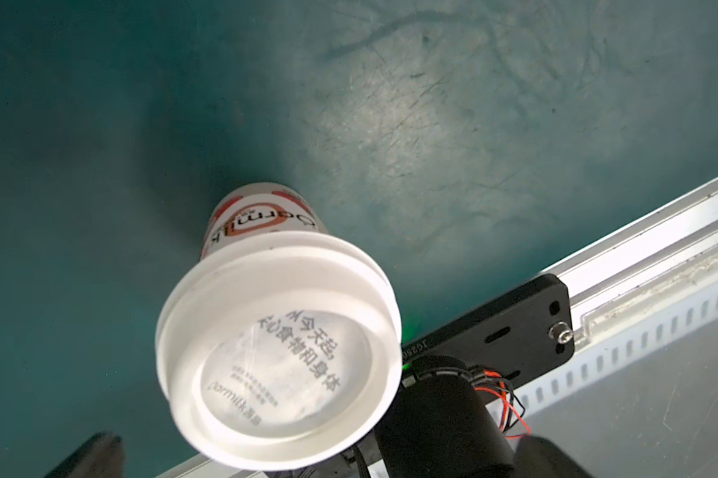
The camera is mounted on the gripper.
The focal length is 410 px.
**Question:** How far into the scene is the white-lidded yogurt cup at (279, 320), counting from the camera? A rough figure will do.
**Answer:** Approx. 10 cm

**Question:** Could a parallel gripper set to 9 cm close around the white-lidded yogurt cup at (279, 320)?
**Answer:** Yes

